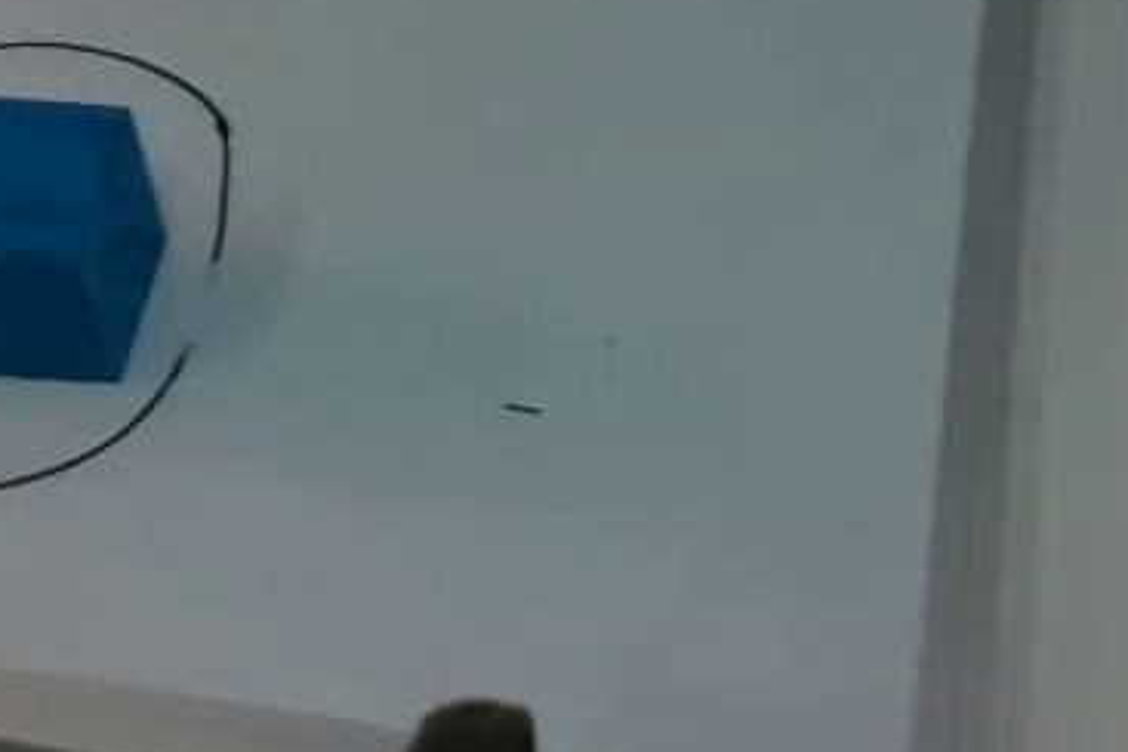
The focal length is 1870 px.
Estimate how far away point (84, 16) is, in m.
0.558
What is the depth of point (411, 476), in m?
0.452
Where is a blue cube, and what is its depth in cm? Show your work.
Position in the image: (16, 235)
Opposite edges: (6, 373), (25, 99)
Apparent size = sqrt((25 - 6)**2 + (373 - 99)**2) = 275 px
True size ~ 6.7 cm
Depth = focal length * true size / apparent size = 1870 * 6.7 / 275 = 45.6 cm
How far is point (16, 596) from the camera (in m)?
0.431
